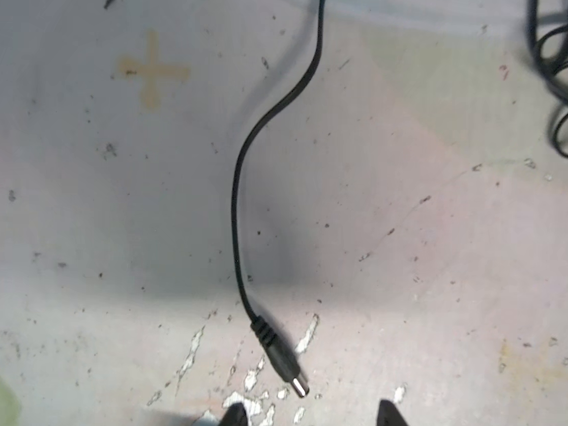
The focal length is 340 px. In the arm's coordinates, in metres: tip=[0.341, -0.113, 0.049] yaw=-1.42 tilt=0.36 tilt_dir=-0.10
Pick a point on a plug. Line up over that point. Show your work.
Plug: at (282, 357)
Spot straight below the gripper: (295, 345)
Offset right in the picture ≈ -0.006 m
Offset up in the picture ≈ -0.004 m
Picture right, in the arm's axes = (cos(yaw), sin(yaw)) = (cos(-1.42), sin(-1.42)) = (0.150, -0.989)
Picture up, in the arm's axes = (-sin(yaw), cos(yaw)) = (0.989, 0.150)
Move = offset right × picture right + offset up × picture up = -0.006 × (0.150, -0.989) + (-0.004) × (0.989, 0.150) = (-0.005, 0.005) m
Goal = tip + move = (0.341, -0.113) + (-0.005, 0.005) = (0.336, -0.108) m
Distance to move = √((-0.005)² + 0.005²) = 0.007 m
Already lined up (within 0.02 m)? 0.007 < 0.02, so yes
